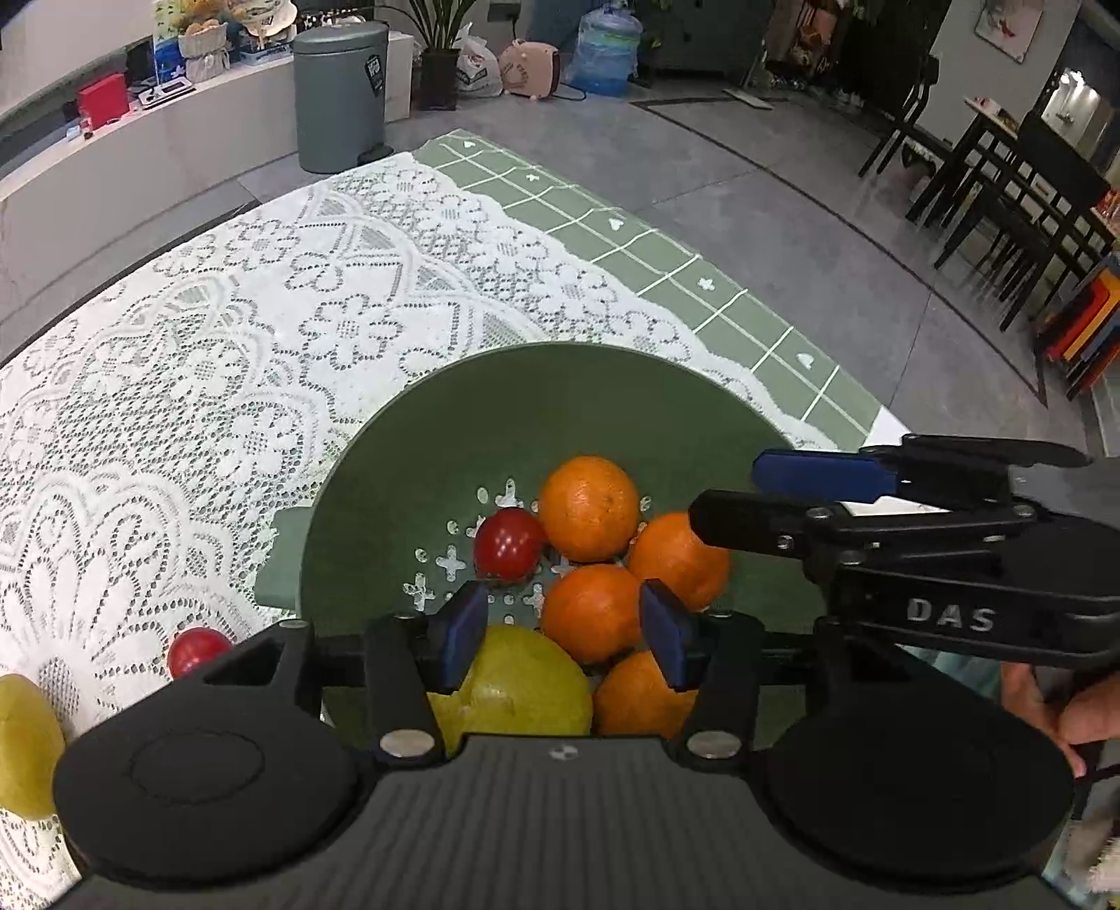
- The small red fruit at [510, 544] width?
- 3.0 cm
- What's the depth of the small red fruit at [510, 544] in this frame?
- 21.5 cm
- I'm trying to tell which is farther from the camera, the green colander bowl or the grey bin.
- the grey bin
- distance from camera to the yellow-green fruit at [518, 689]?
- 15.0 cm
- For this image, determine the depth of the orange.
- 19.1 cm
